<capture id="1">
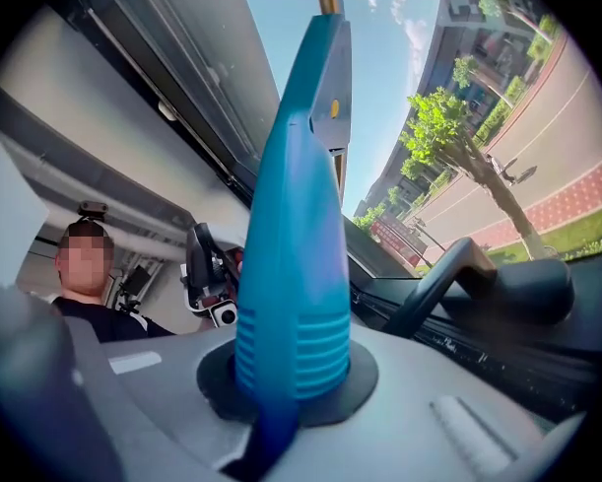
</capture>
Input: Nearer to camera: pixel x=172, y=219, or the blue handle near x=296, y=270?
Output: the blue handle near x=296, y=270
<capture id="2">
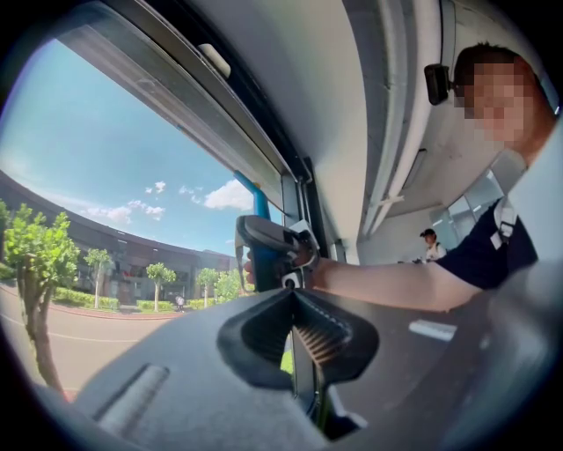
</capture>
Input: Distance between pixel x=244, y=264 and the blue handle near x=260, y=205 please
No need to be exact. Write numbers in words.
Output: eleven centimetres
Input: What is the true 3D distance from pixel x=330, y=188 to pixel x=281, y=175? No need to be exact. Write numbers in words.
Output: thirty-eight centimetres
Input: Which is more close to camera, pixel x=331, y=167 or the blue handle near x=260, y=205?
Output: the blue handle near x=260, y=205
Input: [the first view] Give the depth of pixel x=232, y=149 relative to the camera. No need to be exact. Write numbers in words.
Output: fifty-seven centimetres
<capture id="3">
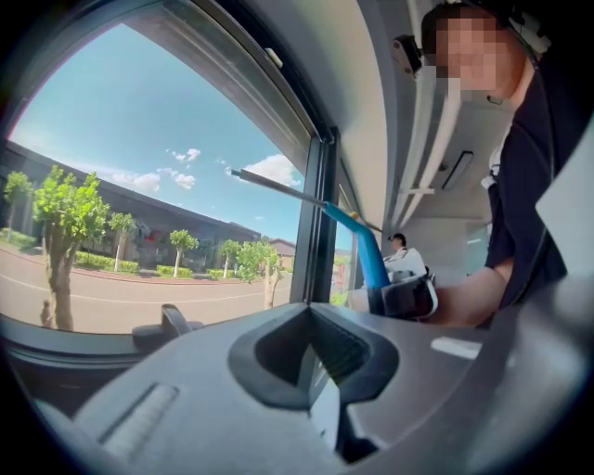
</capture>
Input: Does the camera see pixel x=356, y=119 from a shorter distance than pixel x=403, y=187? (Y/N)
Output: Y
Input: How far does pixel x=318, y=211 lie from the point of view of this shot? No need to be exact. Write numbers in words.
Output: fifty centimetres
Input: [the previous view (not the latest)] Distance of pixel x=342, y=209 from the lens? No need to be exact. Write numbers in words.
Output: one hundred centimetres
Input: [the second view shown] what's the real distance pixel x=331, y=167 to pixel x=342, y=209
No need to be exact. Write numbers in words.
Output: fifty centimetres
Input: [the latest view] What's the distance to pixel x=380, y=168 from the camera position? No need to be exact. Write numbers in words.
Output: eighty-four centimetres
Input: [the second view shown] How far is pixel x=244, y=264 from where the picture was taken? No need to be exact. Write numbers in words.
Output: nineteen centimetres
